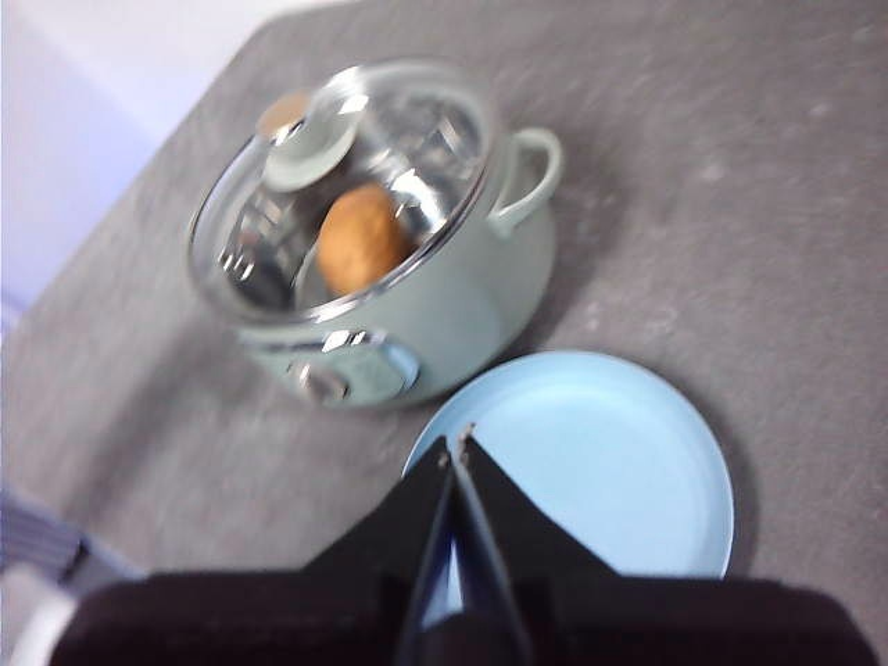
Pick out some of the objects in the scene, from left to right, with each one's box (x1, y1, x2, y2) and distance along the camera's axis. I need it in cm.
- glass pot lid: [189, 60, 500, 323]; 48.1 cm
- orange-brown food item: [316, 183, 411, 296]; 43.7 cm
- light blue plate: [404, 351, 733, 577]; 38.4 cm

